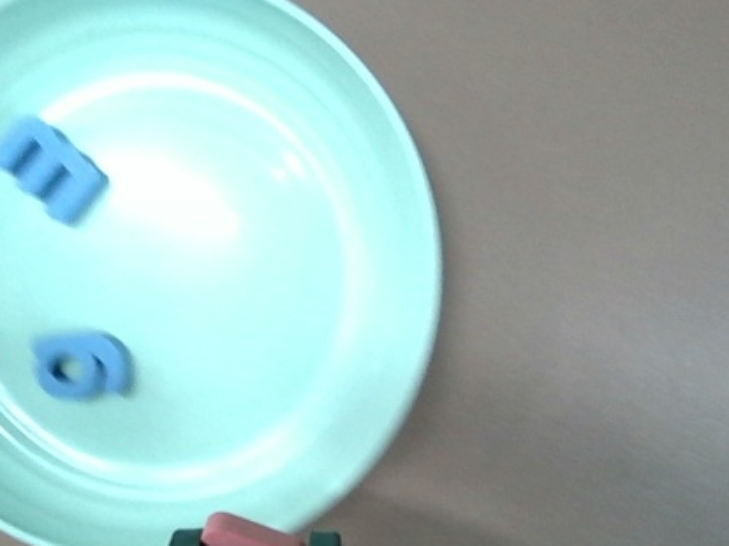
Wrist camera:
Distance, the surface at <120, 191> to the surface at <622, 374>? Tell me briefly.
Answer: Estimated: 19.1 cm.
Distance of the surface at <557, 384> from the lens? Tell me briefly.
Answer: Its depth is about 25.1 cm.
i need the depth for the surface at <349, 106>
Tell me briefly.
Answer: I'd say 23.0 cm.
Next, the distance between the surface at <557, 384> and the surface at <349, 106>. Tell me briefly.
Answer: Around 12.2 cm.
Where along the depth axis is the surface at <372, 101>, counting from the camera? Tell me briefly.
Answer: About 22.3 cm from the camera.
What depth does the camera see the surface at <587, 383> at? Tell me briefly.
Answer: I'd say 25.1 cm.
